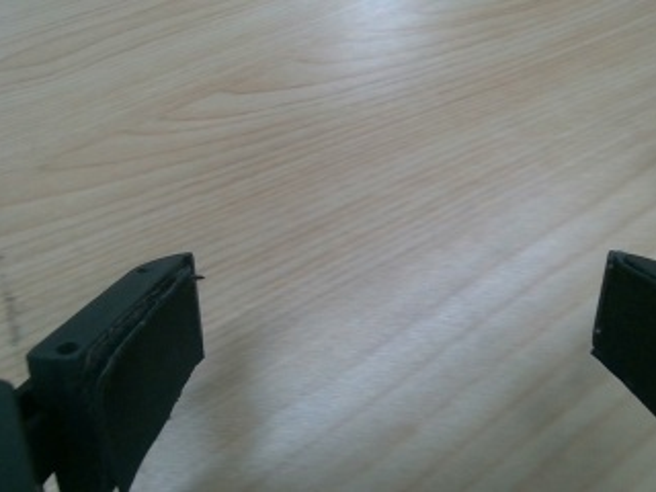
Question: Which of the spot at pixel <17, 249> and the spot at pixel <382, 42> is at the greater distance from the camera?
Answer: the spot at pixel <382, 42>

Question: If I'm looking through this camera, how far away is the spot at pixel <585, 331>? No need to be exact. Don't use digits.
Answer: five inches

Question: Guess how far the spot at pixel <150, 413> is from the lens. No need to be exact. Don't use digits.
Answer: three inches

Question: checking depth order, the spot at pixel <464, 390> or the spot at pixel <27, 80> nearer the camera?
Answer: the spot at pixel <464, 390>

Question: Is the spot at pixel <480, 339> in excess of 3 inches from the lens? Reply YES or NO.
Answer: YES

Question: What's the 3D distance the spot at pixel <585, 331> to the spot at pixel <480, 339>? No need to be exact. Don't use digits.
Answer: one inch

